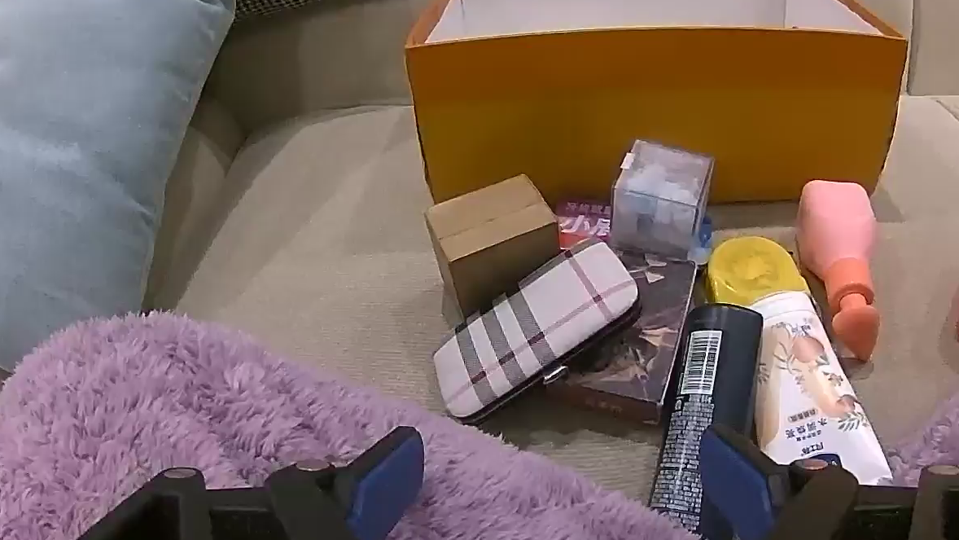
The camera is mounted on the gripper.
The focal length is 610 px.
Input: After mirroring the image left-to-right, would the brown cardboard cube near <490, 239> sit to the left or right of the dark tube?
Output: right
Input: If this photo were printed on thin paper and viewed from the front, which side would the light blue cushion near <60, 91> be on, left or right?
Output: left
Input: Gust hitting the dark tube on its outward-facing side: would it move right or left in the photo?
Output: left
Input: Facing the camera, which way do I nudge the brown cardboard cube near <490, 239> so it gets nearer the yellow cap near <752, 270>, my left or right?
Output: left
